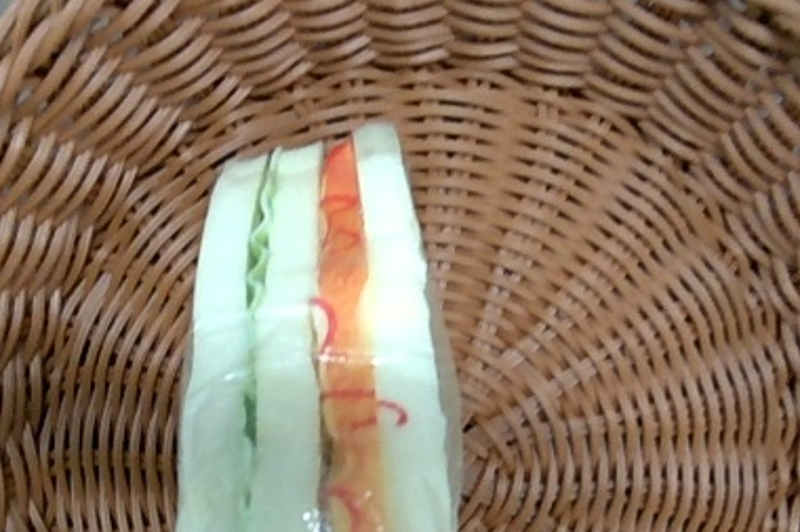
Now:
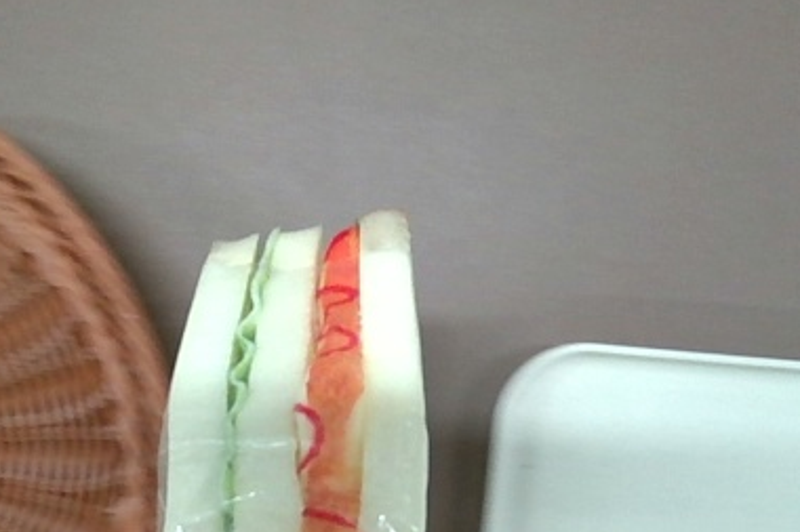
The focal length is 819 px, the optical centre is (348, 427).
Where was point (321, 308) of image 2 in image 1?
moved
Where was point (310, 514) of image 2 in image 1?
moved
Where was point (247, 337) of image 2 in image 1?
moved
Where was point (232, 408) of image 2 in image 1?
moved
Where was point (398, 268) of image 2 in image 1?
moved
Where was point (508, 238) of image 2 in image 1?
out of view
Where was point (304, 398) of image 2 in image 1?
moved
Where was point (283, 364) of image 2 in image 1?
moved
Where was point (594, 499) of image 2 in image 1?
out of view
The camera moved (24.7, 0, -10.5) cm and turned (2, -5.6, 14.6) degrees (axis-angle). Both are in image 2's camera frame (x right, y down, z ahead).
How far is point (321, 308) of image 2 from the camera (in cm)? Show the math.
In image 1: it moved, so can't triangulate
Depth ≈ 17.5 cm
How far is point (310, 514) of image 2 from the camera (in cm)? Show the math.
In image 1: it moved, so can't triangulate
Depth ≈ 14.5 cm
